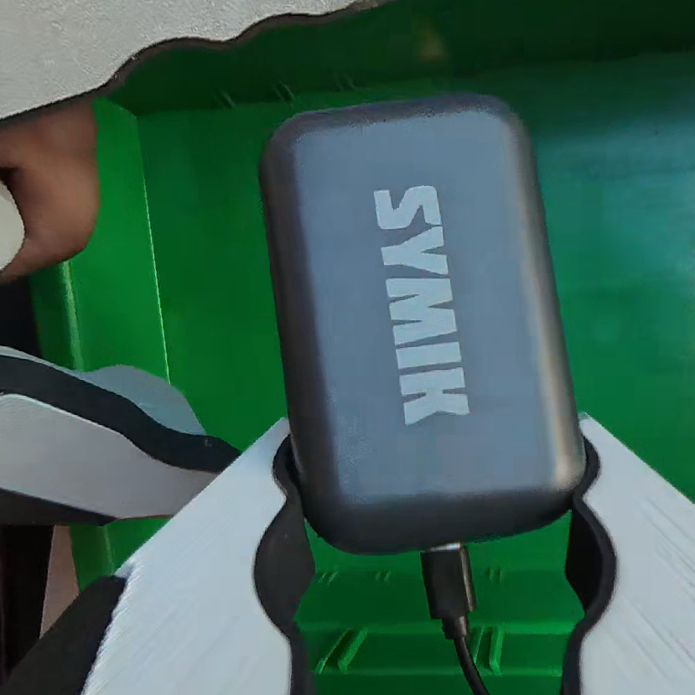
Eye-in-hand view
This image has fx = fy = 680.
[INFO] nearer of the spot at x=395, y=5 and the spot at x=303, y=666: the spot at x=303, y=666
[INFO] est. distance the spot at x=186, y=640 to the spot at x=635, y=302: 8.3 in
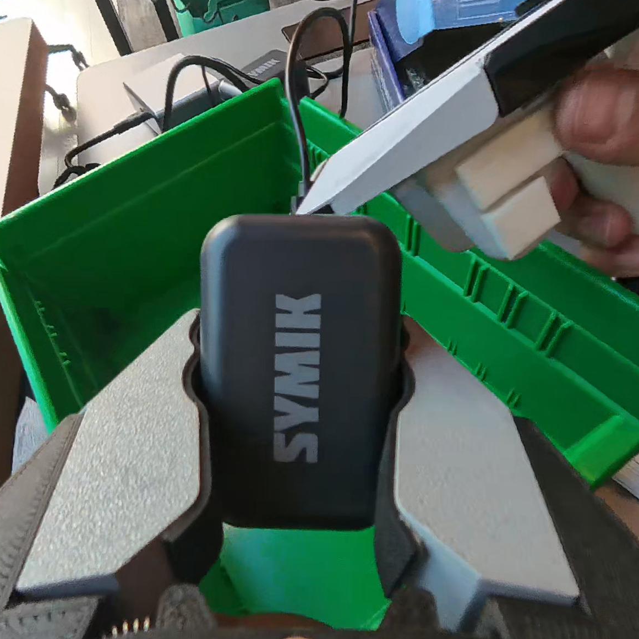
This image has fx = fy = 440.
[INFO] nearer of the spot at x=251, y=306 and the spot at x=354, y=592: the spot at x=251, y=306
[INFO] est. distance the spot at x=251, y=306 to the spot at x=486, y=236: 3.3 in
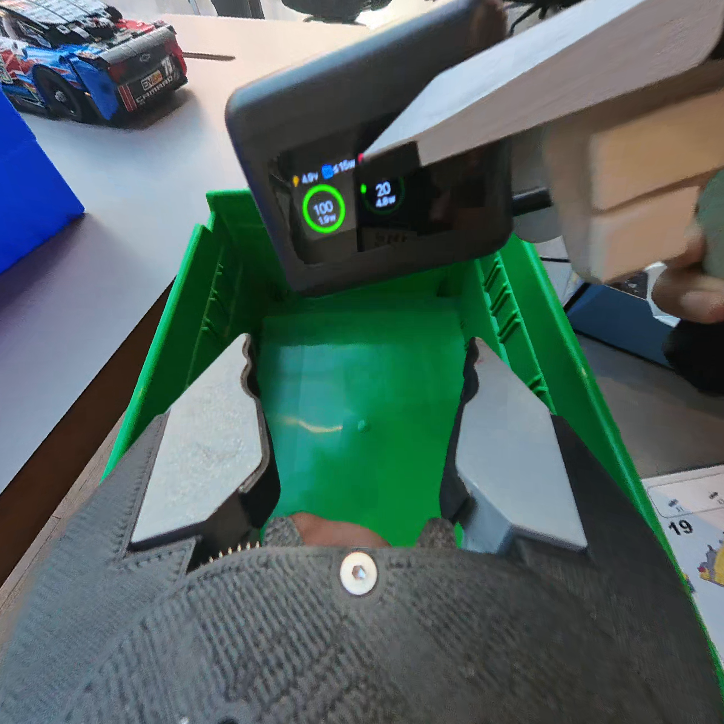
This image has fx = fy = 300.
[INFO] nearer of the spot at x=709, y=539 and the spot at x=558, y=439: the spot at x=558, y=439
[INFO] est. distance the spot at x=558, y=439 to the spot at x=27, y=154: 13.3 in
